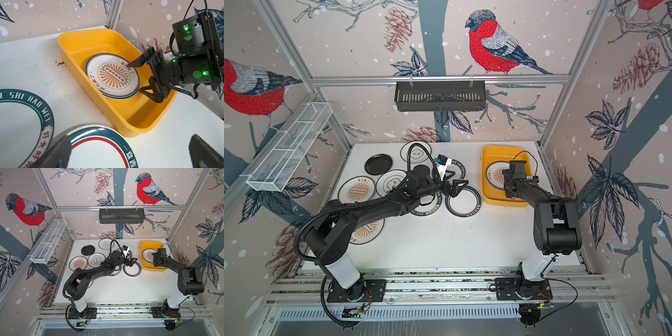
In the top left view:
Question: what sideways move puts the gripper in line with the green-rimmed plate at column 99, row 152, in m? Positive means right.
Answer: -0.061

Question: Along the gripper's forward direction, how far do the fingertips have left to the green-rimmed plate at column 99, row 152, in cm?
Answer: 9.6

